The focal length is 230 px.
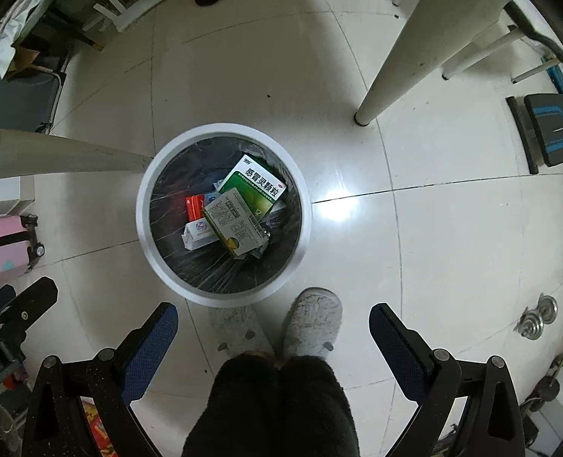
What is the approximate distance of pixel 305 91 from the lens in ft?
1.71

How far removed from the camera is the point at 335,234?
0.55 meters

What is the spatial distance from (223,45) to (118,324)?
96.2 centimetres

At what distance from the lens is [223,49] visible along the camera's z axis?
511 mm

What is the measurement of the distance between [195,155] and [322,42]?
0.51m

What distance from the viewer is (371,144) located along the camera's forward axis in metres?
0.52

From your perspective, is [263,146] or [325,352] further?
[325,352]

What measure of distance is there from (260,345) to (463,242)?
2.098ft

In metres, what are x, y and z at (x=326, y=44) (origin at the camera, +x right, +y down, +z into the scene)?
(0.132, -0.517, 0.496)

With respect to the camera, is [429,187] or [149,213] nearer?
[149,213]

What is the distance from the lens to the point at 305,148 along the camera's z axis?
53.4 cm

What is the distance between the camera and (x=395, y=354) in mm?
83

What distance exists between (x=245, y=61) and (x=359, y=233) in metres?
0.55

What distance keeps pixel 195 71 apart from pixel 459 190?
2.678 ft

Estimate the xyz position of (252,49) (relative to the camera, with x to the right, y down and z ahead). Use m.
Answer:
(-0.075, -0.502, 0.508)

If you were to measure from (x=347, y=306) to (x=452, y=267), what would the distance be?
340 mm

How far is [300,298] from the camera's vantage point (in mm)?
558

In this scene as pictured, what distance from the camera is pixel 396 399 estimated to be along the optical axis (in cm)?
58.5

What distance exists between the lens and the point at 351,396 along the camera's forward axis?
0.60 m

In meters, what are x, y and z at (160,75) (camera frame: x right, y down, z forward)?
(-0.360, -0.475, 0.529)

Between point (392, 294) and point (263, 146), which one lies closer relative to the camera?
point (263, 146)
